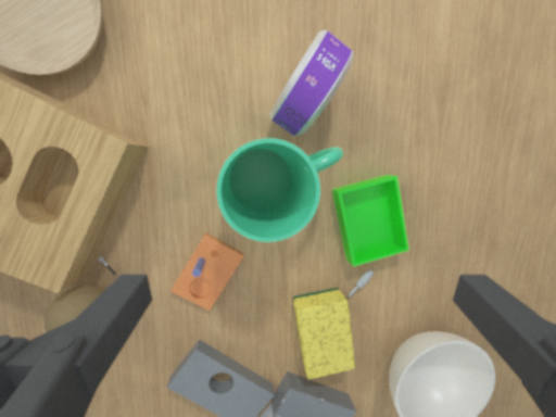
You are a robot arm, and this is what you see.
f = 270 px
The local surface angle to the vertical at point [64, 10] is 90°.
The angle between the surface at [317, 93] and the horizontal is 19°.
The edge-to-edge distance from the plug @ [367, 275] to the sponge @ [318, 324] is 0.9 cm.
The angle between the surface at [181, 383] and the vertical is 90°.
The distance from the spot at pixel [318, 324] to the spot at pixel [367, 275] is 8.3 cm.
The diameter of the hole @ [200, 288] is 2.4 cm.
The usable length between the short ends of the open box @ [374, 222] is 8.1 cm.
